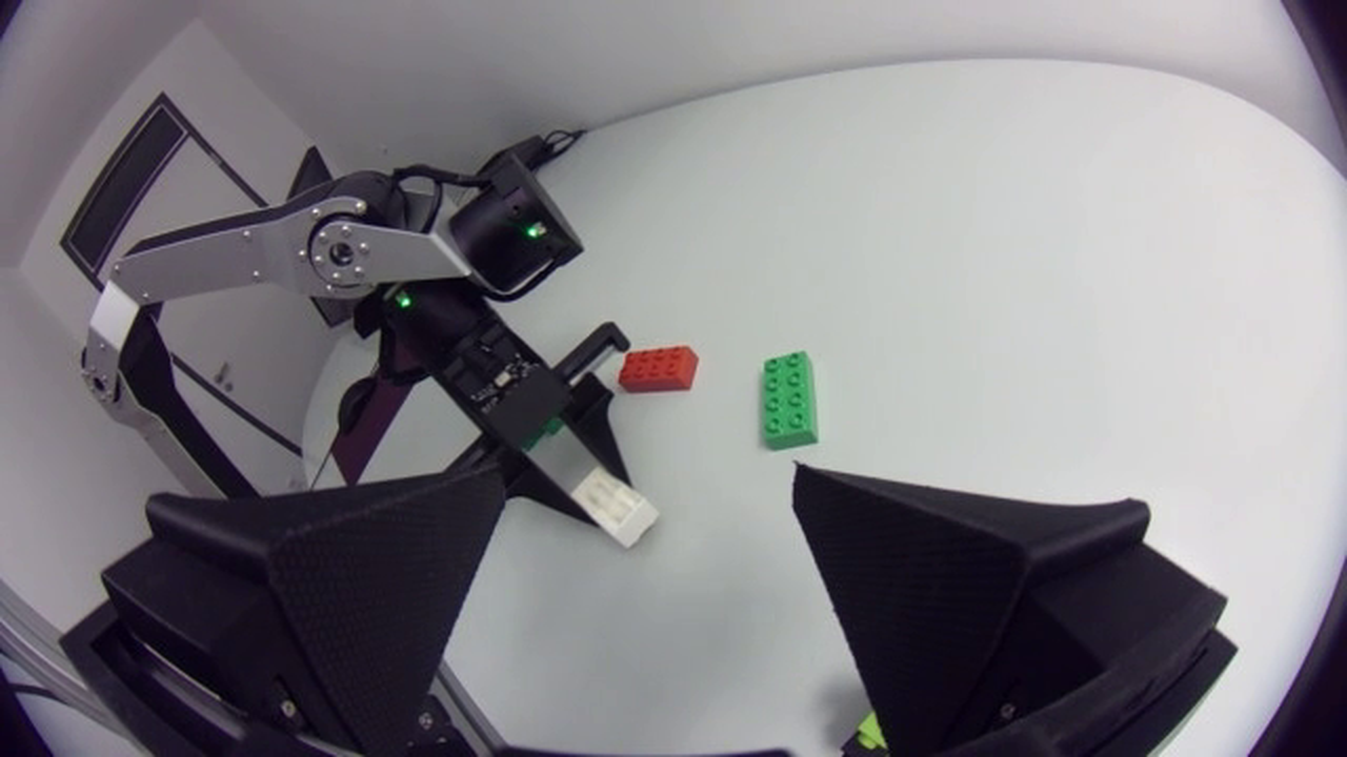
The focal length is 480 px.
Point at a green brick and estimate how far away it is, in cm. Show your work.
Pixel: (788, 371)
Endpoints: (762, 402), (813, 398)
Span in the image = √((813 − 762)² + (402 − 398)²) = 51 px
True span ≈ 3.4 cm
Depth = focal length × true span / span in the image = 480 × 3.4 / 51 = 32.0 cm
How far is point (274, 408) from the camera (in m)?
2.01
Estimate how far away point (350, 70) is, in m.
1.19
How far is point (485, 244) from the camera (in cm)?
25.0
